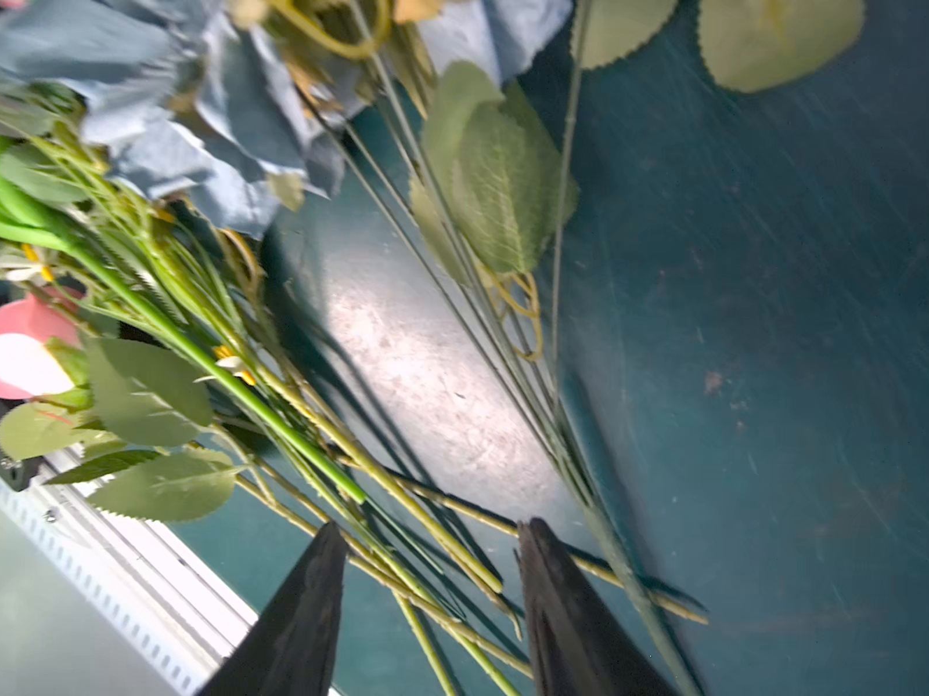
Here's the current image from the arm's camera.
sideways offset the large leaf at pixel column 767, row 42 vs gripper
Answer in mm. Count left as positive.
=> -103
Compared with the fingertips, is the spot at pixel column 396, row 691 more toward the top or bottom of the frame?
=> bottom
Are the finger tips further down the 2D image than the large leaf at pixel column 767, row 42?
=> yes
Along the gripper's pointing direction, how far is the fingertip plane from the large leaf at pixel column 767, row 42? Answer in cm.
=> 8.0
